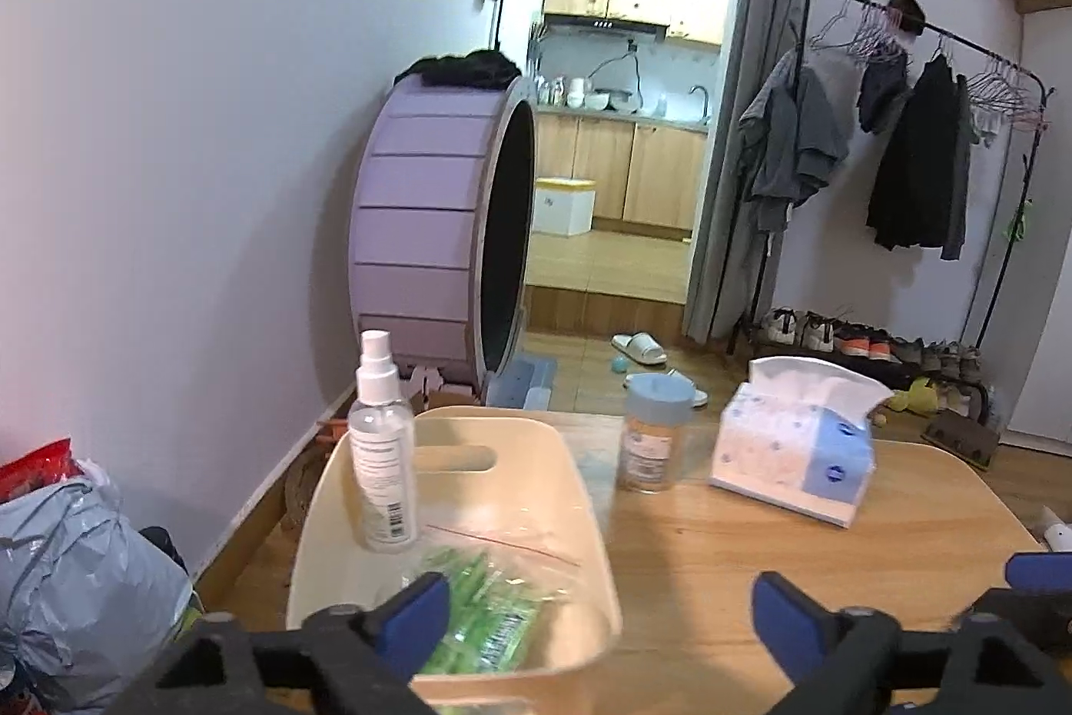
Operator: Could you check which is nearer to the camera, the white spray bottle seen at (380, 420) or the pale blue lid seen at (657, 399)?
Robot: white spray bottle
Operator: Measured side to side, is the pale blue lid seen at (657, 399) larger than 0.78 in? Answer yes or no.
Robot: yes
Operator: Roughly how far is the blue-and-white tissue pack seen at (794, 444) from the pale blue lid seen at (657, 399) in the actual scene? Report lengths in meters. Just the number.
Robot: 0.105
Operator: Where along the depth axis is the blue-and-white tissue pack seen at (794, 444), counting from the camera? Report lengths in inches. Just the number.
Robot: 15.4
